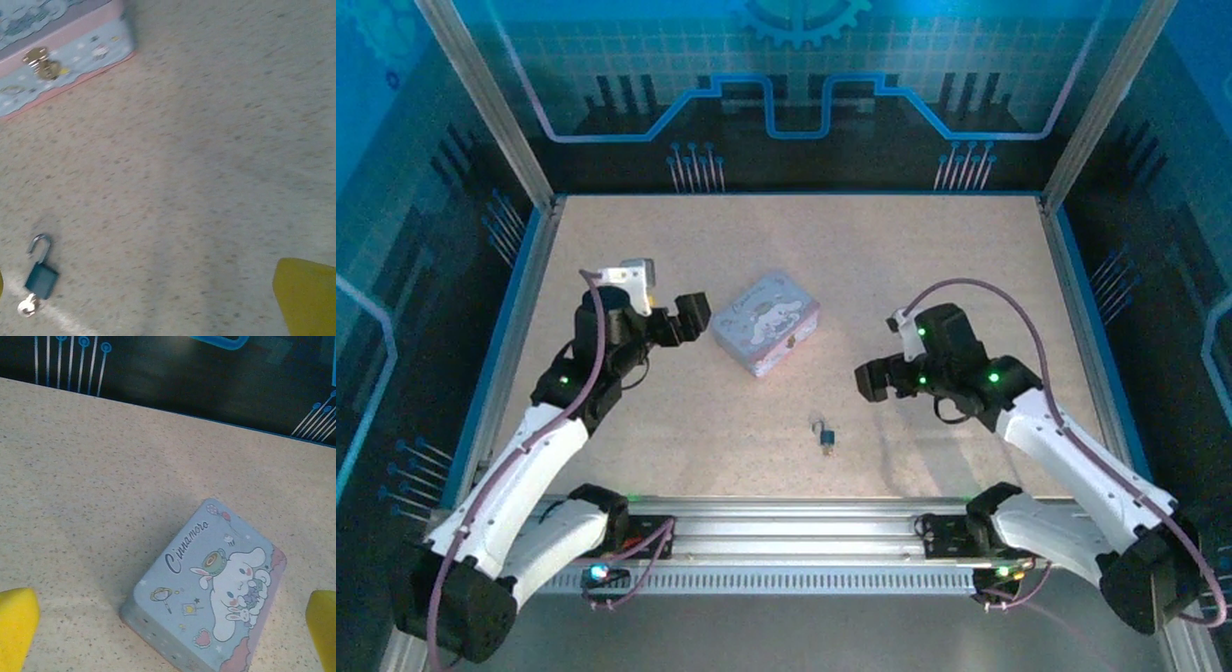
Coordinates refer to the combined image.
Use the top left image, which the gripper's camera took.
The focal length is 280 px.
How far are the gripper fingertips from the gold clasp at <41, 62>, in centimeters? Answer: It measures 20.7 cm.
What's the depth of the padlock at <41, 278> in this frame, in centimeters? Answer: Approximately 24.1 cm.
Q: fingertip offset to the silver key at <27, 306> in gripper frame, in centimeters? Answer: Approximately 9.6 cm left, 14.6 cm down and 9.7 cm forward.
Test item: indicate whether the padlock at <41, 278> is located left or right of the gripper. Answer: I'd say left.
